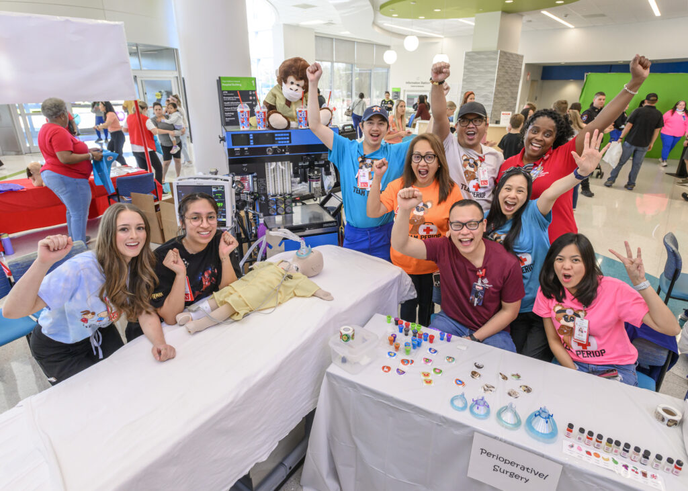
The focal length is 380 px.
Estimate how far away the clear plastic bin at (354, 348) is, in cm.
157.4
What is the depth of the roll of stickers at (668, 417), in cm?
126.4
